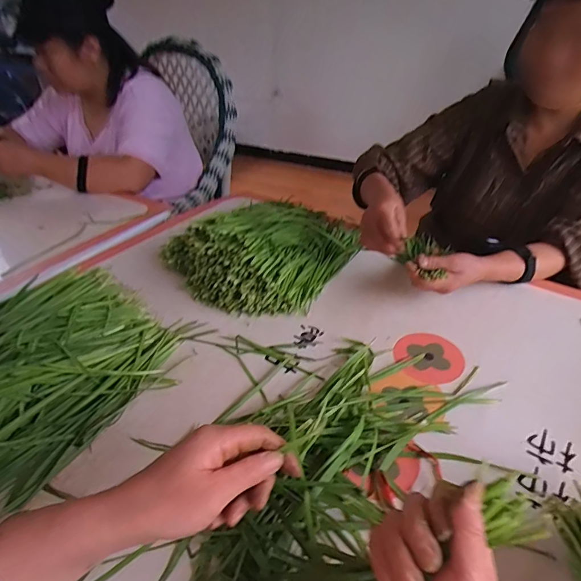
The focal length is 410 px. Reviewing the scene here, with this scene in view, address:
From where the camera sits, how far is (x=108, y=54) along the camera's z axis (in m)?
0.891

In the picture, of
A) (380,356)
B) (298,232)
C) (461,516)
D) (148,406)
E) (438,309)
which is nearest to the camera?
(461,516)

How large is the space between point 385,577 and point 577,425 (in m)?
0.355

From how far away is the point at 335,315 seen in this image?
0.635 meters

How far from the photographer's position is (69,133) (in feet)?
3.312

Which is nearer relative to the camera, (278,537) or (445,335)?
(278,537)

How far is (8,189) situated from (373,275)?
31.31 inches

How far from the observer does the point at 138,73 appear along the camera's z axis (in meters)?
0.944

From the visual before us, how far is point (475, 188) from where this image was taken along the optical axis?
843mm

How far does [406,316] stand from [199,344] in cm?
32.0

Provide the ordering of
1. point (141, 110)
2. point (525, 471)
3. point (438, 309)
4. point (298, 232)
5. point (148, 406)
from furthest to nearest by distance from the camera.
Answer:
point (141, 110) → point (298, 232) → point (438, 309) → point (148, 406) → point (525, 471)

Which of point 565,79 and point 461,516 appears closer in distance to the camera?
point 461,516

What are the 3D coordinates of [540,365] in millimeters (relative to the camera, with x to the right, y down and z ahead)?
(347, 104, 567)

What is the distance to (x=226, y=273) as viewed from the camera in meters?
0.620

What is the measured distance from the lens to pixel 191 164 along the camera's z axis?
1.204m

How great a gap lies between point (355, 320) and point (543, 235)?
43.7 cm

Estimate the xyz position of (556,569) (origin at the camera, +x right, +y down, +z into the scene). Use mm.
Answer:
(237, 248, 364)

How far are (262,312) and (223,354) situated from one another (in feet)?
0.326

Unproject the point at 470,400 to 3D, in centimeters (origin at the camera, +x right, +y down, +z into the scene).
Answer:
(22.5, 13.7, 51.0)

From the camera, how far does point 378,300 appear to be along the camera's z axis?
0.670m

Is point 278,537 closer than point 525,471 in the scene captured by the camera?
Yes

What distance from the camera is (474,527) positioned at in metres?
0.254

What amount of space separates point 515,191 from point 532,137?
0.101 meters
